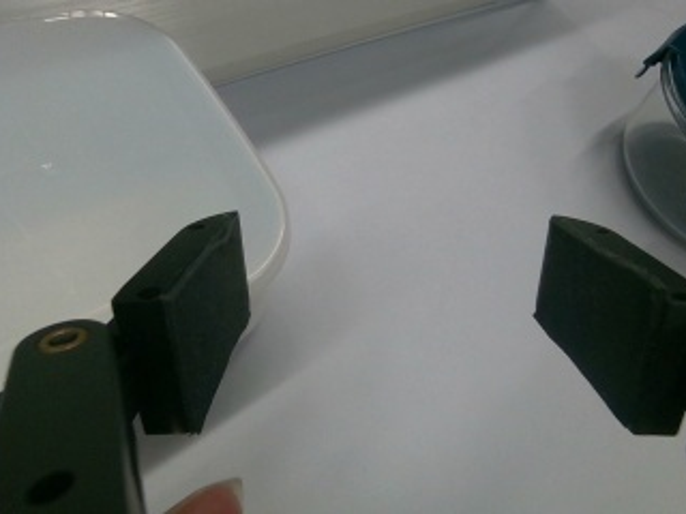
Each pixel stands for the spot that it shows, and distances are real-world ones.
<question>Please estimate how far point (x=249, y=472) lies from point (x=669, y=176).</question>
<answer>Around 303 millimetres.</answer>
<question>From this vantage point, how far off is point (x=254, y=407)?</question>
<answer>The camera is 175 millimetres from point (x=254, y=407).</answer>
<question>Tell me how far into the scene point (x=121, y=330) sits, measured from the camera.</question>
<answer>The camera is 73 millimetres from point (x=121, y=330).</answer>
